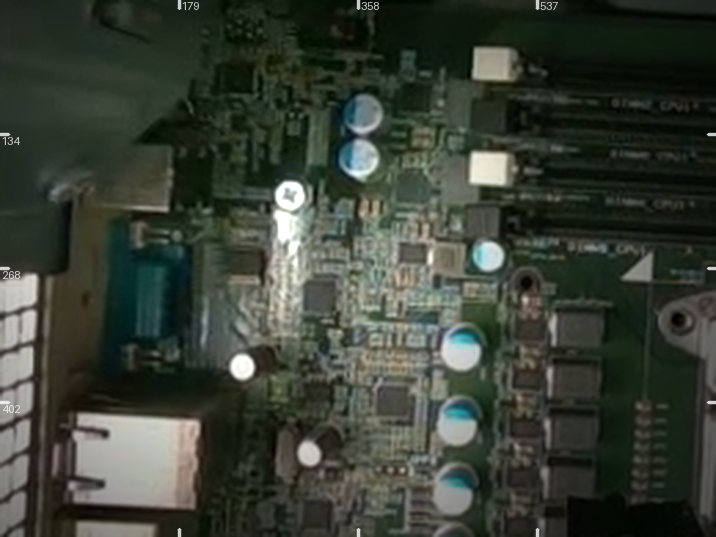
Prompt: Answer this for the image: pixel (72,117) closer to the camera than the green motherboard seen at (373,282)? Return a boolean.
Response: true

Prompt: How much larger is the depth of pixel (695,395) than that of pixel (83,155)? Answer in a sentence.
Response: I'd say 52 millimeters.

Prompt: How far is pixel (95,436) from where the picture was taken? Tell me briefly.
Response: Estimated at 211 millimeters.

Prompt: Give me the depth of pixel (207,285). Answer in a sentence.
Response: It's roughly 237 millimeters from the lens.

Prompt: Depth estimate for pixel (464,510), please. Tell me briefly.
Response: Around 224 millimeters.

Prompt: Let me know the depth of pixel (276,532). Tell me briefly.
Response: Looks like 239 millimeters.

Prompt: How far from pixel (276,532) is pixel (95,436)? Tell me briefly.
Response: About 48 millimeters, straight-line.

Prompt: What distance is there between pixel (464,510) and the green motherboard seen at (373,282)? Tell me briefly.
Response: roughly 49 millimeters

